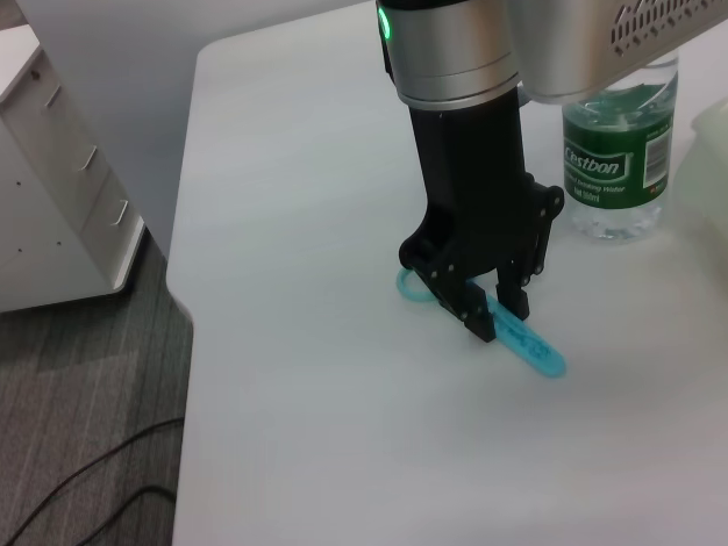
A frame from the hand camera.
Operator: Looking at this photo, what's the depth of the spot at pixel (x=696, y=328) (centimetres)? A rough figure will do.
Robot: 37
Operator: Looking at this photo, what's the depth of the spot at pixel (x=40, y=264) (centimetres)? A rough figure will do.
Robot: 163
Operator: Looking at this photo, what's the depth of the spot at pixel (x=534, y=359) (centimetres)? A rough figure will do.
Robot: 38
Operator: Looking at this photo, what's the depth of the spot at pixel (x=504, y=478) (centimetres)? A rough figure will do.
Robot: 33
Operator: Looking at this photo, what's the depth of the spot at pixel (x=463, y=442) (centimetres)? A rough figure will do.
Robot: 35
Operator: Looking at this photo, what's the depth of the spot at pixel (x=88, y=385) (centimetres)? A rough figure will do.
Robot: 153
